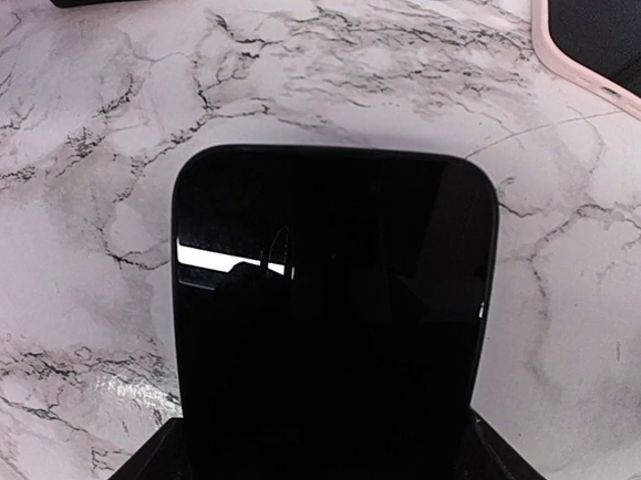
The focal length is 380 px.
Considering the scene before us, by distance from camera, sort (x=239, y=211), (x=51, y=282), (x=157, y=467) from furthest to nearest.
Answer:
(x=51, y=282) > (x=239, y=211) > (x=157, y=467)

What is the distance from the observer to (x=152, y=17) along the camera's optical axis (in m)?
0.130

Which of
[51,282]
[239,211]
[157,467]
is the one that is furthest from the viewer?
[51,282]

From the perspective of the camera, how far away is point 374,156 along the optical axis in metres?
0.096

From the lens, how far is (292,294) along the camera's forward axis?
0.318 feet

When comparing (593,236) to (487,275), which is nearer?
(487,275)

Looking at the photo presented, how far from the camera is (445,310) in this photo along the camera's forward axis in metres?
0.096

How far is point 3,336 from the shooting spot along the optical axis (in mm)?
115

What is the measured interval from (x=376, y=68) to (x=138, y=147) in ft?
0.293

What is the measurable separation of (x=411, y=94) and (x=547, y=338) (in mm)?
99

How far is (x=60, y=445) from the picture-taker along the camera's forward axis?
0.110 meters

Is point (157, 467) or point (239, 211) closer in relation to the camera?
point (157, 467)

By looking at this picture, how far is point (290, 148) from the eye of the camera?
0.319 ft

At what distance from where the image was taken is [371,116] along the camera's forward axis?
12.4cm

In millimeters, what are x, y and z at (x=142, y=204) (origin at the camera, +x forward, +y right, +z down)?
(121, -61, -12)

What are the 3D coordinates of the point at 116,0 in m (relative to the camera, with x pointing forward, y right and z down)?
(0.129, -0.090, -0.106)

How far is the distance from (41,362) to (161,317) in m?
0.058

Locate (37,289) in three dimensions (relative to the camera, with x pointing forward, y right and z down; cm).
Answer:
(11.7, -10.8, 1.9)

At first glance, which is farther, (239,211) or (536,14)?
(536,14)

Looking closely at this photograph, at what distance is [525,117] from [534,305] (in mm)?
69

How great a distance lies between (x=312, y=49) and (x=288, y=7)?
2.3 centimetres

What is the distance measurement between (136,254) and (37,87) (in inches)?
3.78

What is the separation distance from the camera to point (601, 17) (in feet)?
0.388
